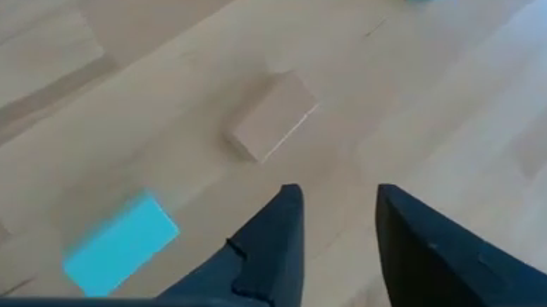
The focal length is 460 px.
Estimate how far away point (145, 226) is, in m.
0.272
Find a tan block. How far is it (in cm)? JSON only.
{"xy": [271, 114], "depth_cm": 32.5}
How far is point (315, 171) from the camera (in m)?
0.349
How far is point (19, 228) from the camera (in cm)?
26.8
